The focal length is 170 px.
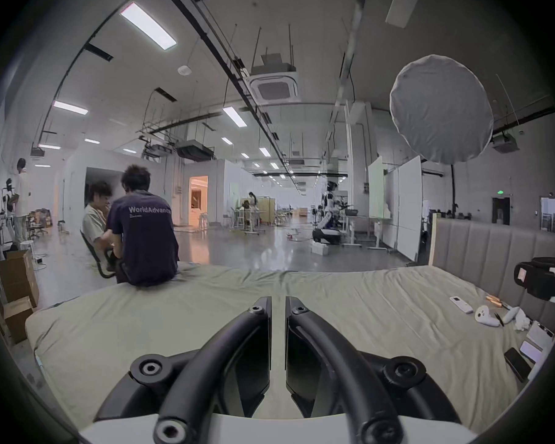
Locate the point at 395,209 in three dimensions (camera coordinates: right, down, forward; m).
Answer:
(2.517, -0.260, 3.163)

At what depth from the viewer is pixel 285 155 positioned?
8069 millimetres

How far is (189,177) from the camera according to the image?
22.859 ft

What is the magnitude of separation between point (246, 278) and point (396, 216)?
3.481m

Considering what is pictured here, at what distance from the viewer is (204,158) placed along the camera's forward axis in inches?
263.60

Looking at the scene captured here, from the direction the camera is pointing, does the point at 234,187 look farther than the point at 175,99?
Yes

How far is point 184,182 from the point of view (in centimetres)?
698.0

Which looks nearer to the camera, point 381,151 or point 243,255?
point 243,255

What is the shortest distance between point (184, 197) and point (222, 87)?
4825 mm

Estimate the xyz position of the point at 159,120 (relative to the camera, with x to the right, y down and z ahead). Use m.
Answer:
(-4.639, -3.985, 5.088)

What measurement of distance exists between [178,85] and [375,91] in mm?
6344

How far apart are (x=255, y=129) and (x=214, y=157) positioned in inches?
85.27

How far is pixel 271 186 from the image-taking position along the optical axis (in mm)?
7525

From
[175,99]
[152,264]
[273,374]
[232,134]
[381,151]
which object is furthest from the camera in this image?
[232,134]

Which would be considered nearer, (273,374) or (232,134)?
(273,374)

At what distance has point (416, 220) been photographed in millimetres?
2271

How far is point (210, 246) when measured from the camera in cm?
389.9

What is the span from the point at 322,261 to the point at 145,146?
24.200ft

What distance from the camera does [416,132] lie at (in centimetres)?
91.1

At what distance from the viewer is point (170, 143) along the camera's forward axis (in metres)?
5.781

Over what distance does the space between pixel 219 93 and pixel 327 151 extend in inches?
193.70

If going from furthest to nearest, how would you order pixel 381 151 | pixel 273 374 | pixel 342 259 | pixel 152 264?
pixel 381 151, pixel 342 259, pixel 152 264, pixel 273 374

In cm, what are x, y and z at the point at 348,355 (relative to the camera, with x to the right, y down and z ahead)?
(2.7, 5.2, 5.1)
